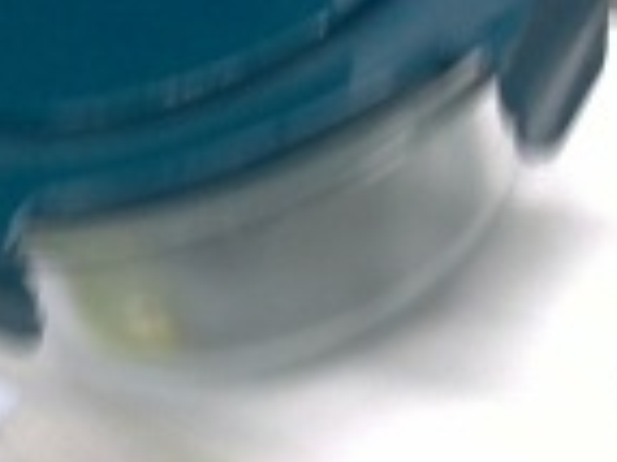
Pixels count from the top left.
depth of the dark blue lid at (213, 53) - 6 in.
depth of pixel (10, 205) - 6 in.
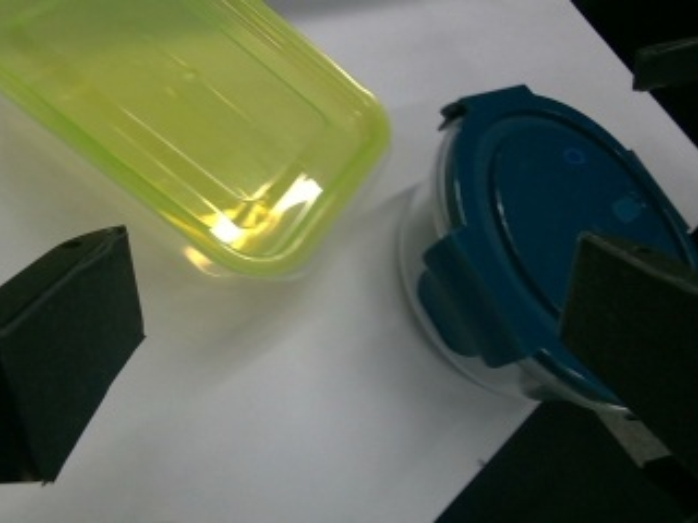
depth of the yellow-green container at (162, 120) - 6 in.
depth of pixel (498, 467) - 9 in.
